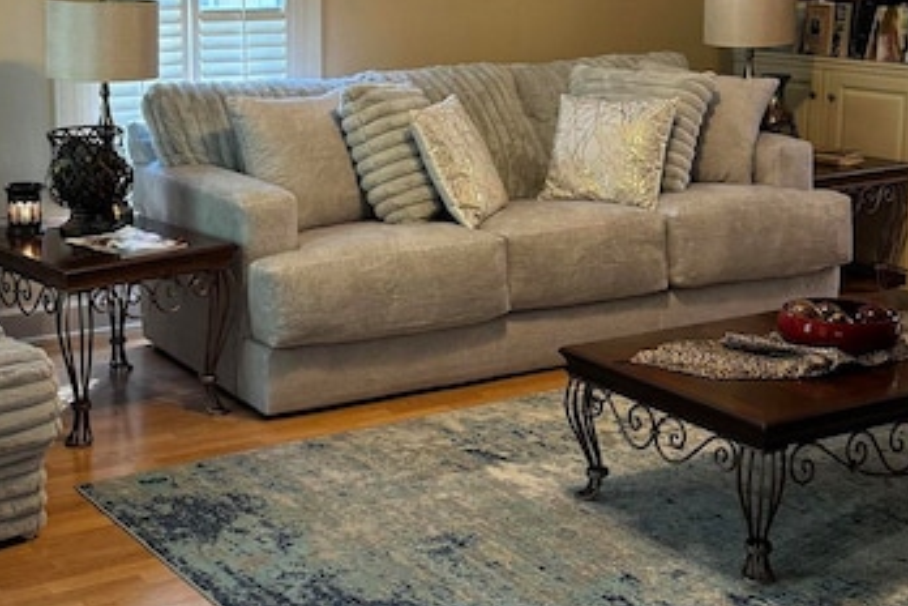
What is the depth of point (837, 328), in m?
3.672
